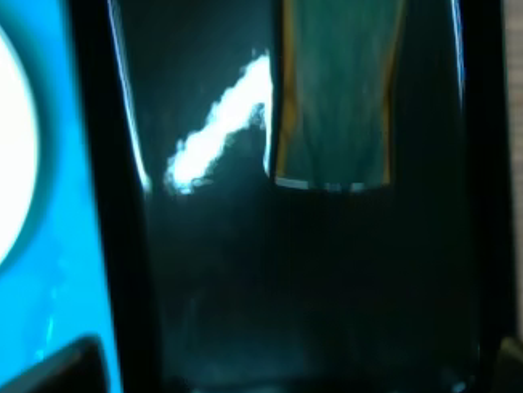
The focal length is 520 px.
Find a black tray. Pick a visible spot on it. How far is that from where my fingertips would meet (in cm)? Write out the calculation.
Where the fingertips would meet: pixel (297, 365), depth ≈ 9.5 cm
Black tray: pixel (312, 305), depth ≈ 27.5 cm
Forward = object depth − fingertip depth = 27.5 − 9.5 = 18.0 cm
Right of the fingertips ≈ 0.7 cm
Down from the fingertips ≈ 3.4 cm
Distance = √(forward² + right² + down²) = √(18.0² + 0.7² + 3.4²) = 18.3 cm
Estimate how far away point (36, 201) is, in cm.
26.8
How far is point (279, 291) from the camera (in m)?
0.274
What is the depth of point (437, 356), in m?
0.279
